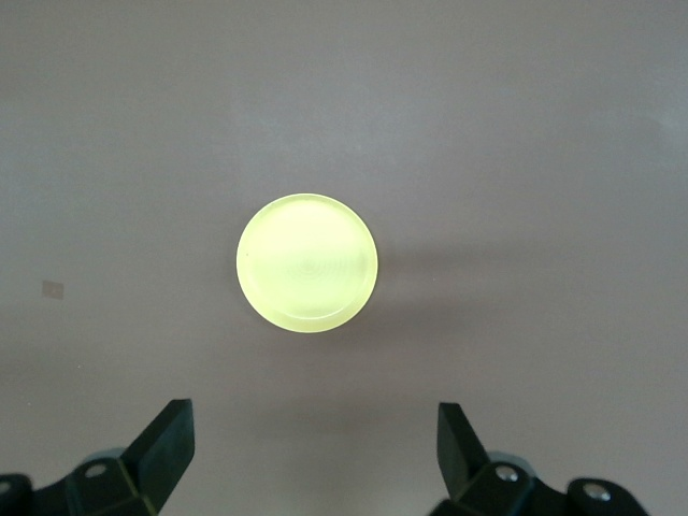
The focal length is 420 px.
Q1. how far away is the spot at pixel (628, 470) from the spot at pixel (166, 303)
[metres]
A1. Looks like 0.704 metres.

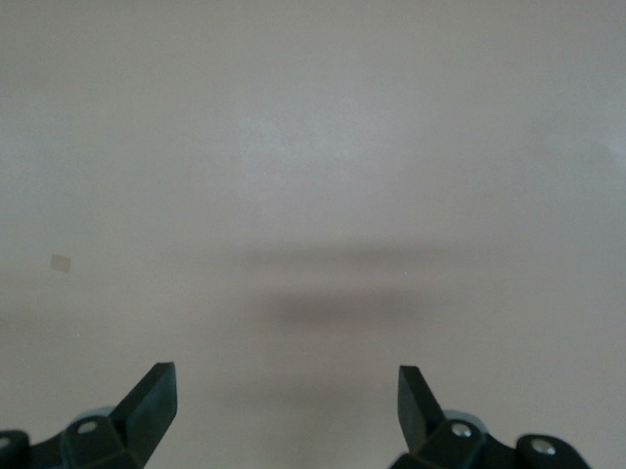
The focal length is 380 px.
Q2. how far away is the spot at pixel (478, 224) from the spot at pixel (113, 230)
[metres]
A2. Looks like 0.550 metres.

